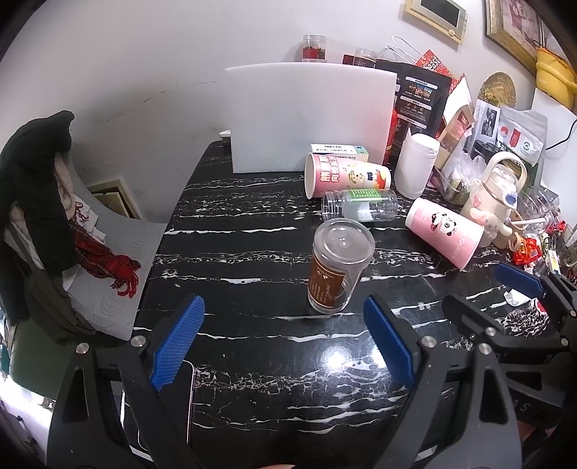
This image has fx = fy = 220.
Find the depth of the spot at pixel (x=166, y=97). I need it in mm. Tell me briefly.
540 millimetres or so.
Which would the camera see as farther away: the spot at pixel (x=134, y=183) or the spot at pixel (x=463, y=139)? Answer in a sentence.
The spot at pixel (x=134, y=183) lies farther out.
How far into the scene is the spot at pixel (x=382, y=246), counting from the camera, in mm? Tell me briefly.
Depth: 352 millimetres.
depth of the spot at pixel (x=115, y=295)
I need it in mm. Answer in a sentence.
The spot at pixel (x=115, y=295) sits about 577 millimetres away.
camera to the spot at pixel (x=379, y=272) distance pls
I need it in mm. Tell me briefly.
318 millimetres.
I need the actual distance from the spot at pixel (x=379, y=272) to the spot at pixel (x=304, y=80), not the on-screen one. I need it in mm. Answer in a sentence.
That's roughly 381 millimetres.
